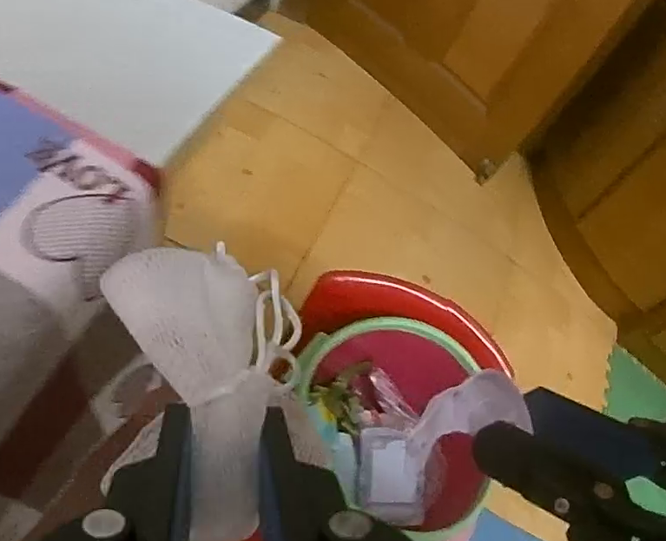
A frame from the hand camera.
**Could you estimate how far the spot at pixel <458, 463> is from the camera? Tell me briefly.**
Along the camera's viewing axis, the spot at pixel <458, 463> is 585mm out.

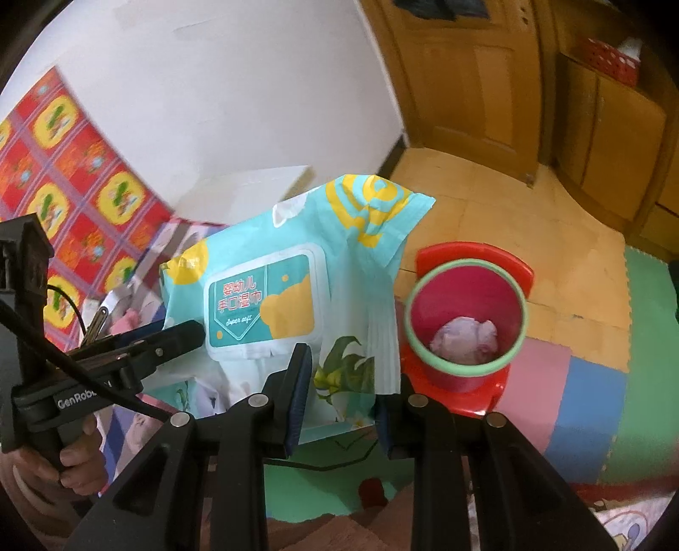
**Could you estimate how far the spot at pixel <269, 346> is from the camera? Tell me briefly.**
Along the camera's viewing axis, the spot at pixel <269, 346> is 139mm out.

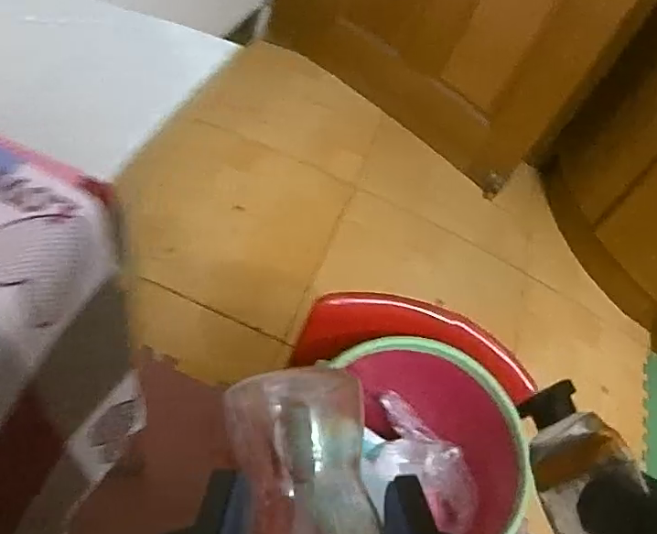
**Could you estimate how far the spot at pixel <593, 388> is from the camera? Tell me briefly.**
Along the camera's viewing axis, the spot at pixel <593, 388> is 1257mm out.

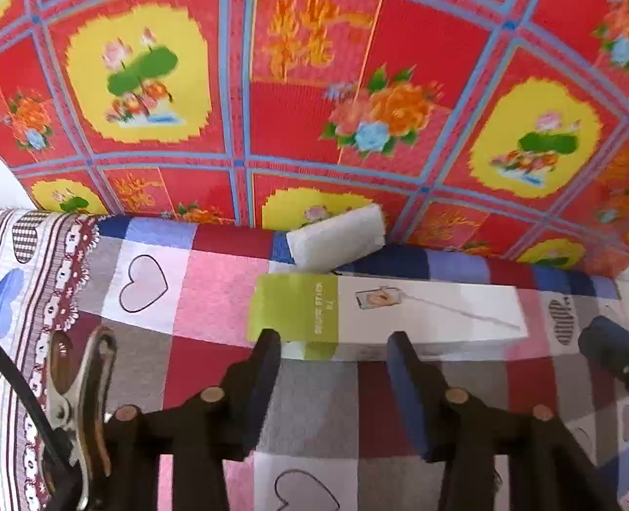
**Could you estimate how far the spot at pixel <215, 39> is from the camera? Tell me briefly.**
Along the camera's viewing axis, the spot at pixel <215, 39> is 129mm out.

